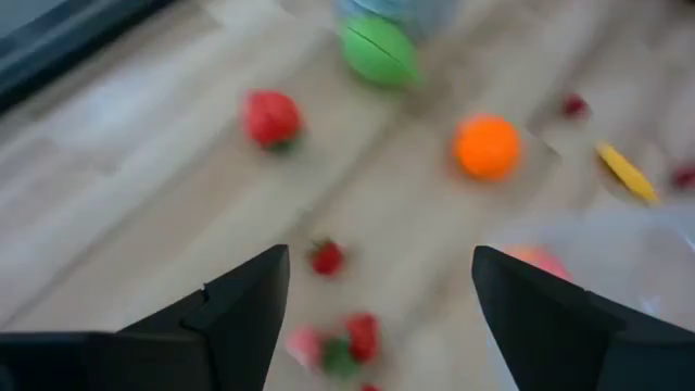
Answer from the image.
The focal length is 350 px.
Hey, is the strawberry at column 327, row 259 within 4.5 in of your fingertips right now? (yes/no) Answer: No.
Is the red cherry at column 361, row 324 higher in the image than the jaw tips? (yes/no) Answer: No.
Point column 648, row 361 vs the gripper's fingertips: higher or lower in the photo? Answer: Lower.
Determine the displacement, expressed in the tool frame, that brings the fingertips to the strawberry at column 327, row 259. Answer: Left by 1.1 in, down by 2.8 in and forward by 5.0 in.
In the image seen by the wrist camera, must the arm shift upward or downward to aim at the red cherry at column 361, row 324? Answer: Down.
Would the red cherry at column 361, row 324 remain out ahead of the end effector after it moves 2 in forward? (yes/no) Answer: Yes.
